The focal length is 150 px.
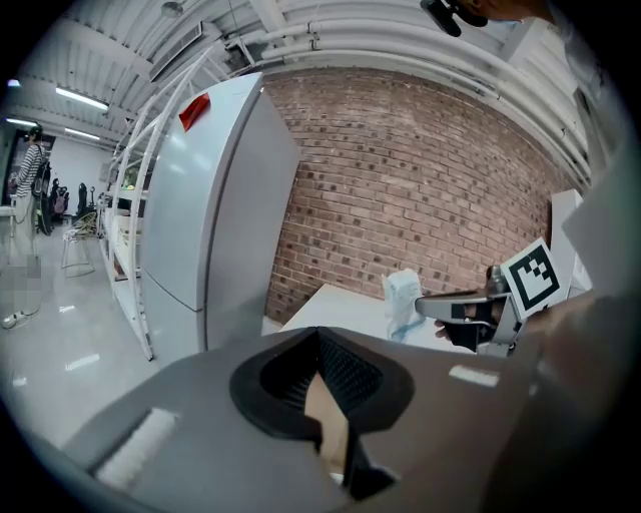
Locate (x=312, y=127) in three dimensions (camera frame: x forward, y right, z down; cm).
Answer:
(87.2, -3.0, -88.9)

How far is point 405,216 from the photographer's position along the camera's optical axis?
78.6 cm

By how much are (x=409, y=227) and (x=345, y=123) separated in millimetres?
807

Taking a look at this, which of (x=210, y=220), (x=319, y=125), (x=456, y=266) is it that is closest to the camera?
(x=210, y=220)

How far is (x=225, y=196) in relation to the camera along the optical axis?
0.422 m

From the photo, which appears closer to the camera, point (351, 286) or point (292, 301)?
point (351, 286)

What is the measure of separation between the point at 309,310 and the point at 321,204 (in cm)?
62.3

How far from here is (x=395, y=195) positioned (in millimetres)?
791

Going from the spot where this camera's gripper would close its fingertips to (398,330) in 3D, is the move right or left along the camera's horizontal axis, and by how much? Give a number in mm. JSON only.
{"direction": "right", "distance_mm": 114}

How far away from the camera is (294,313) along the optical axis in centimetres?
97.7

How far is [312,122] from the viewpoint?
0.869 m

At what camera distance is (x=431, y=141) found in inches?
27.70

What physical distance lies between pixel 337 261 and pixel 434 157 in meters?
0.913

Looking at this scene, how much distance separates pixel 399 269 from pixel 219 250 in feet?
2.895

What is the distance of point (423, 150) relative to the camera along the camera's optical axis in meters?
0.724

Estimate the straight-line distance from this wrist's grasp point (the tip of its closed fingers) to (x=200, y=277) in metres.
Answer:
0.467

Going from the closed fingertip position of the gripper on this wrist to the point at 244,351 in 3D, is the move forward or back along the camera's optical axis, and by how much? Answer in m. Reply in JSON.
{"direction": "back", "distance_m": 0.041}

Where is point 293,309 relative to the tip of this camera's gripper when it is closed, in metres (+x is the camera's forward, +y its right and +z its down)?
(0.866, -0.165, 0.312)

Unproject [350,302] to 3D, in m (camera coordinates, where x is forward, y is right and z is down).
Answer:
(0.714, 0.160, 0.232)

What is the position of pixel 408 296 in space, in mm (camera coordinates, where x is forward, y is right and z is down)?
(197, 132, 60)

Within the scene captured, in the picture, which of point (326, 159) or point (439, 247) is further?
point (326, 159)

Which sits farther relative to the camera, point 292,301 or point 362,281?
point 292,301

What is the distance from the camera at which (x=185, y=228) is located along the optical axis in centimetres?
37.5

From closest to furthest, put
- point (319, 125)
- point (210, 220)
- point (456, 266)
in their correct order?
point (210, 220)
point (456, 266)
point (319, 125)

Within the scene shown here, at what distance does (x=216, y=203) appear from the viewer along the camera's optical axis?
0.394 metres

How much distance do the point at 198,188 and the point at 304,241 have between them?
64.4 centimetres

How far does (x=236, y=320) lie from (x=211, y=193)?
591 mm
